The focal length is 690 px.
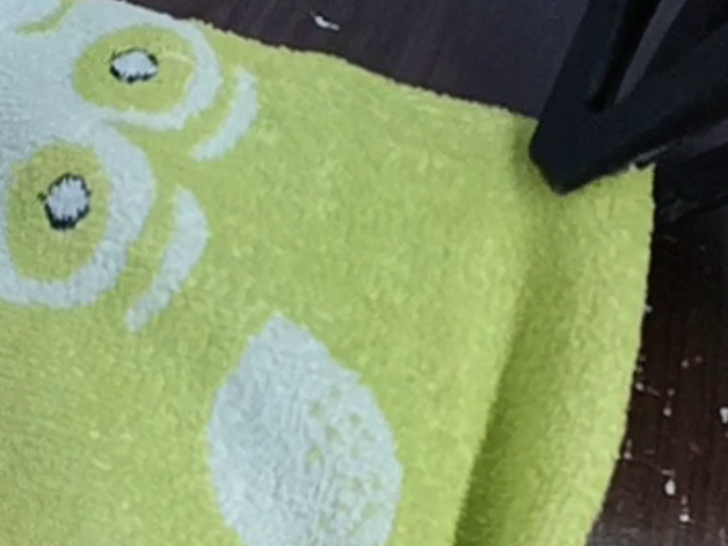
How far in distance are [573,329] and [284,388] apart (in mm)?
49

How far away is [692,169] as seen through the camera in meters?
0.131

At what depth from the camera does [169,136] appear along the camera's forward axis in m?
0.130

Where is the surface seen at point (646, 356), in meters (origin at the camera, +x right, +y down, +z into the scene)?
(0.058, 0.017, 0.133)

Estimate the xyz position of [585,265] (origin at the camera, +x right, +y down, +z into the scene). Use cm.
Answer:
(3.9, -0.2, 11.8)

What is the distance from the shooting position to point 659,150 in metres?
0.117

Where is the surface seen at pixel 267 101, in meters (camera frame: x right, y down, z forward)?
(-0.020, -0.035, 0.140)

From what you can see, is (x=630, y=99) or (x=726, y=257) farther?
(x=726, y=257)

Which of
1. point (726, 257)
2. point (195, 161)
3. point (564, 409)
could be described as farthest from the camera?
point (726, 257)

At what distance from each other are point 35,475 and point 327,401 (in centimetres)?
4.8

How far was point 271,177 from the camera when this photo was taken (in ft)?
0.428

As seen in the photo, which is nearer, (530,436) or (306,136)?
(530,436)

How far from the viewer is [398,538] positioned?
0.324 feet

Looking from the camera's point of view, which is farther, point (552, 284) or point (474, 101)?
point (474, 101)

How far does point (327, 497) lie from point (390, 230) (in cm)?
5.1

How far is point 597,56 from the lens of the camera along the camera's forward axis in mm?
124

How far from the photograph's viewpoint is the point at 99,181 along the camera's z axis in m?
0.122

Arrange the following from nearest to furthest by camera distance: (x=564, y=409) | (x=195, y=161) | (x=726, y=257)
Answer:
(x=564, y=409) → (x=195, y=161) → (x=726, y=257)

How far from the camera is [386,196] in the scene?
13.2 cm

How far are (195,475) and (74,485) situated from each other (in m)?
0.019

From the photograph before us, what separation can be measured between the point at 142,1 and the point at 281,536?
13.3 cm

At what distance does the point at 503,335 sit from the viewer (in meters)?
0.117
